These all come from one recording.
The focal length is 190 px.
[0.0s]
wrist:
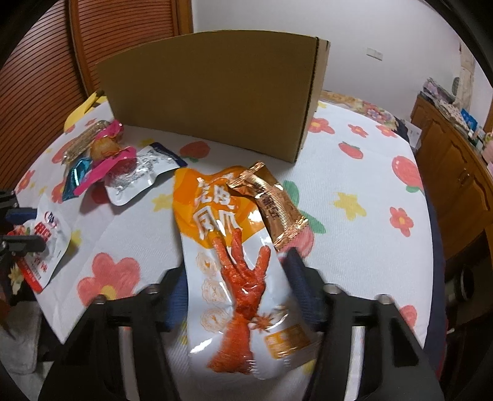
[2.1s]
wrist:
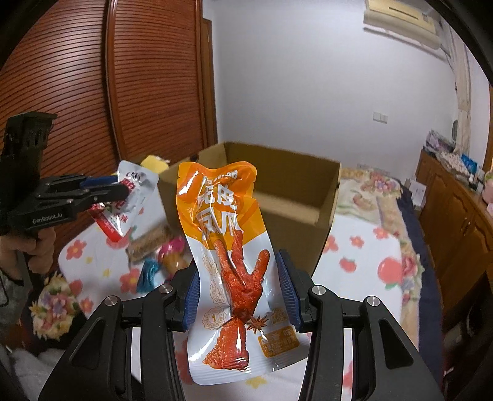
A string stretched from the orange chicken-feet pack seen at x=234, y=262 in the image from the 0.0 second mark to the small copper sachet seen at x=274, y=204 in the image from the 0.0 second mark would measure 5 centimetres.
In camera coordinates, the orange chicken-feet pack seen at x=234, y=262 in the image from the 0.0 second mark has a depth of 11 centimetres.
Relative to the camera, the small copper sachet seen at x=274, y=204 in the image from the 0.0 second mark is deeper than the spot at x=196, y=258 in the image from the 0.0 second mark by 3 centimetres.
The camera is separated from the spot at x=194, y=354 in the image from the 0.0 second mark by 7 centimetres.
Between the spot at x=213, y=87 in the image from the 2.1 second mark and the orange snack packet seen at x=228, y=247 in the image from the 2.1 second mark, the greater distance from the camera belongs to the spot at x=213, y=87 in the image from the 2.1 second mark.
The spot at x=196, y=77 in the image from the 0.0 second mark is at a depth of 14 centimetres.
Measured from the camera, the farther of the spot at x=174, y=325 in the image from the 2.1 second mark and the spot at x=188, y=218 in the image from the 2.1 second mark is the spot at x=188, y=218 in the image from the 2.1 second mark.
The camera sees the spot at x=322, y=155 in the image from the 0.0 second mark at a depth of 19 centimetres.
